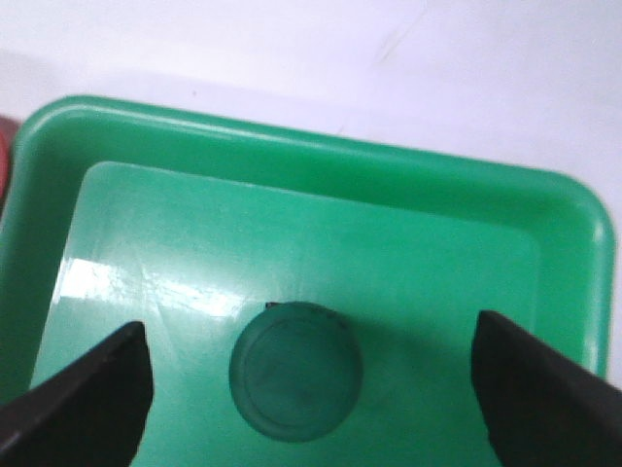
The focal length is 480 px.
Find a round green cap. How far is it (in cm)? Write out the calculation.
Pixel: (296, 372)
Edge pixels: (289, 442), (302, 303)
Apparent span = √((302 − 289)² + (442 − 303)²) = 140 px
Physical span ≈ 4.0 cm
Depth = focal length × physical span ÷ apparent span = 480 × 4.0 ÷ 140 = 13.7 cm
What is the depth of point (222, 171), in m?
0.221
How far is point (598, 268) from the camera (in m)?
0.203
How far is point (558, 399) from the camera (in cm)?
8.1
